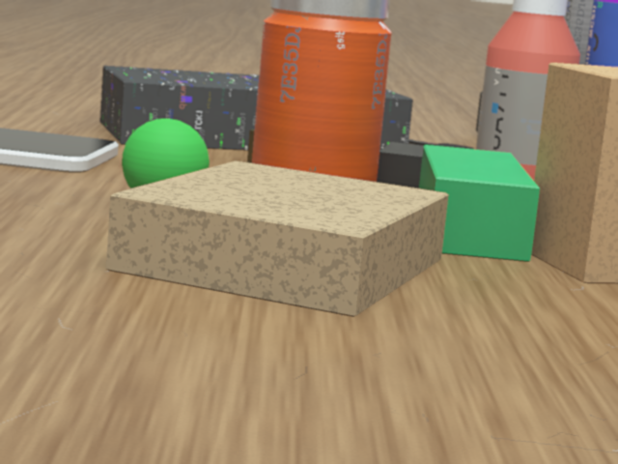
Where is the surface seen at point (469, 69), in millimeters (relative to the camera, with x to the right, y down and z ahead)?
(195, -197, 1616)

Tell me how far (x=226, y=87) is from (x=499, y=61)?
162mm

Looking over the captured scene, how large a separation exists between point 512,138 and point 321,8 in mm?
174

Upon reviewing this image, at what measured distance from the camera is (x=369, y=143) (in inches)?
25.16

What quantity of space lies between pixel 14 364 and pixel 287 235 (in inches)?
4.65

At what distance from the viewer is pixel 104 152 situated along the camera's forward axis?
70.6cm

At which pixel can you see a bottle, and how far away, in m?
(522, 77), 0.736 m

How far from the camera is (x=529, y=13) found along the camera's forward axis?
741mm

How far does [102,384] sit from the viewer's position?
14.22 inches

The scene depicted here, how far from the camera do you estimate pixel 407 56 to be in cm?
173.2

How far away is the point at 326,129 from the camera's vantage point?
2.052 feet

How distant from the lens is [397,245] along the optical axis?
1.592 ft

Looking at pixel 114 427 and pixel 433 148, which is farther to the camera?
pixel 433 148

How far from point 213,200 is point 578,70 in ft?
0.542

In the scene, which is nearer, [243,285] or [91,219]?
[243,285]

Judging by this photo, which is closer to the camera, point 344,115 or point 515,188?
point 515,188

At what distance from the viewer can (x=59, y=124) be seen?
83.9 cm

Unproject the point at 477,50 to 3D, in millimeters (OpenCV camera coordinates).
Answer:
(252, -271, 1994)

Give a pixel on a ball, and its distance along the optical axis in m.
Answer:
(162, 153), 0.588 m
